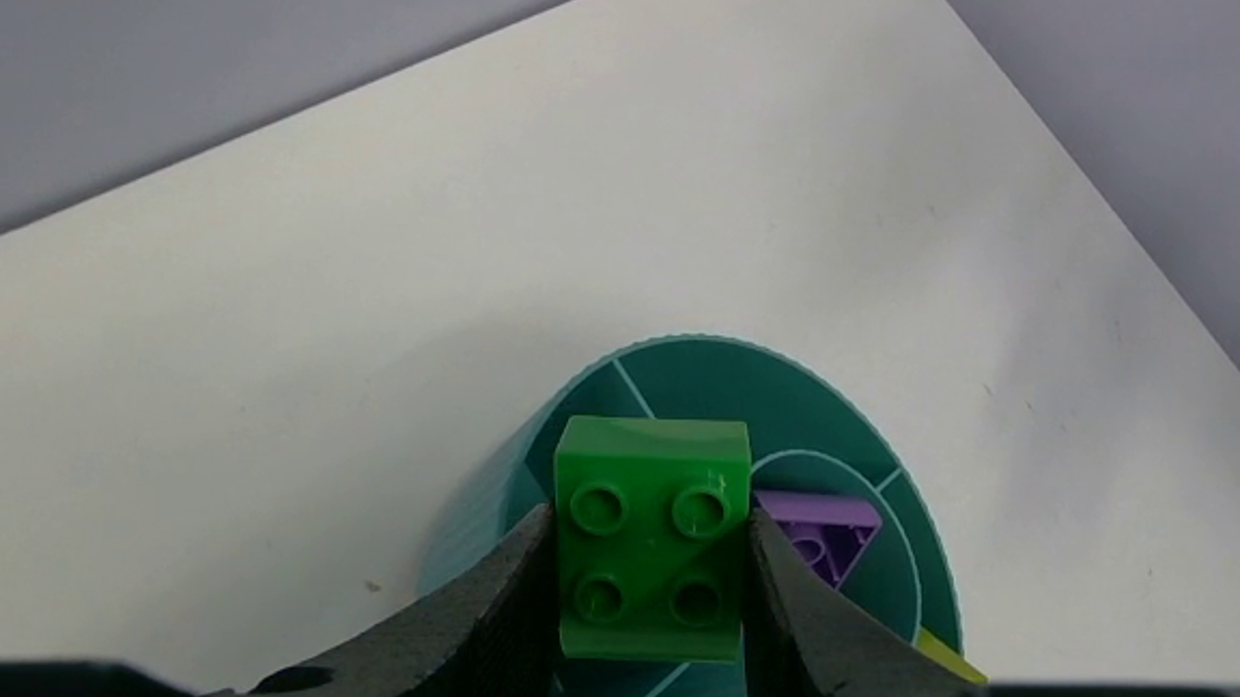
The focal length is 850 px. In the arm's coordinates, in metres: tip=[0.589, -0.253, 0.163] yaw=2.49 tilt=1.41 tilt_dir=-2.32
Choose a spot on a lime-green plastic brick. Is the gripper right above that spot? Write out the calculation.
Lime-green plastic brick: pixel (653, 493)
Where the gripper would land: (652, 522)
Gap right in the image ~ -0.006 m
Gap up in the image ~ 0.000 m
Image right, in the arm's axes = (cos(yaw), sin(yaw)) = (cos(2.49), sin(2.49)) = (-0.795, 0.606)
Image up, in the arm's axes = (-sin(yaw), cos(yaw)) = (-0.606, -0.795)
Move = gap right * image right + gap up * image up = -0.006 * (-0.795, 0.606) + 0.000 * (-0.606, -0.795) = (0.005, -0.004) m
Target = tip + move = (0.589, -0.253) + (0.005, -0.004) = (0.594, -0.257) m
Distance to move = sqrt(0.005**2 + (-0.004)**2) = 0.006 m
Lined up (within 0.02 m)? 0.006 < 0.02, so yes
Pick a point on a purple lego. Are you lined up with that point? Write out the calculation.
Purple lego: pixel (829, 530)
Where the gripper would land: (652, 522)
Gap right in the image ~ 0.061 m
Gap up in the image ~ 0.020 m
Image right, in the arm's axes = (cos(yaw), sin(yaw)) = (cos(2.49), sin(2.49)) = (-0.795, 0.606)
Image up, in the arm's axes = (-sin(yaw), cos(yaw)) = (-0.606, -0.795)
Move = gap right * image right + gap up * image up = 0.061 * (-0.795, 0.606) + 0.020 * (-0.606, -0.795) = (-0.061, 0.021) m
Target = tip + move = (0.589, -0.253) + (-0.061, 0.021) = (0.528, -0.232) m
Distance to move = sqrt((-0.061)**2 + 0.021**2) = 0.065 m
Lined up (within 0.02 m)? 0.065 >= 0.02, so no
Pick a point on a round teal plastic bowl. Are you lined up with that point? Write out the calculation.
Round teal plastic bowl: pixel (685, 390)
Where the gripper would land: (652, 522)
Gap right in the image ~ 0.045 m
Gap up in the image ~ 0.076 m
Image right, in the arm's axes = (cos(yaw), sin(yaw)) = (cos(2.49), sin(2.49)) = (-0.795, 0.606)
Image up, in the arm's axes = (-sin(yaw), cos(yaw)) = (-0.606, -0.795)
Move = gap right * image right + gap up * image up = 0.045 * (-0.795, 0.606) + 0.076 * (-0.606, -0.795) = (-0.082, -0.033) m
Target = tip + move = (0.589, -0.253) + (-0.082, -0.033) = (0.507, -0.286) m
Distance to move = sqrt((-0.082)**2 + (-0.033)**2) = 0.088 m
Lined up (within 0.02 m)? 0.088 >= 0.02, so no
